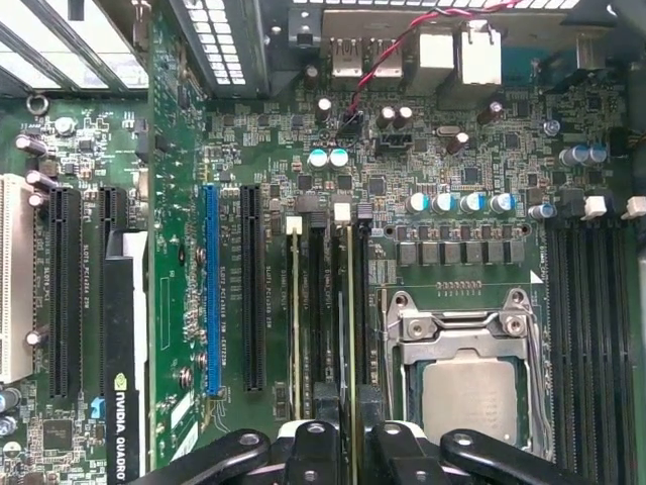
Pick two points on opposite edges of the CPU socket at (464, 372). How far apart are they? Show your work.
Actual span ≈ 7.4 cm
Edges: (387, 375), (542, 370)
Span in pixels = √((542 - 387)² + (375 - 370)²) = 155 px
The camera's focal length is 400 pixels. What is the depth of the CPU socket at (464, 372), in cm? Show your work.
Distance = focal length · actual span / span in pixels = 400 · 7.4 / 155 = 19.1 cm
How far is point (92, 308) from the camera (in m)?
0.18
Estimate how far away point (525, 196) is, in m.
0.19
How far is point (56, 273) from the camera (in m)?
0.17
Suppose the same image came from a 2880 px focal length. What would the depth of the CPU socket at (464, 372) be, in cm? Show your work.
Distance = focal length · actual span / span in pixels = 2880 · 7.4 / 155 = 137.5 cm
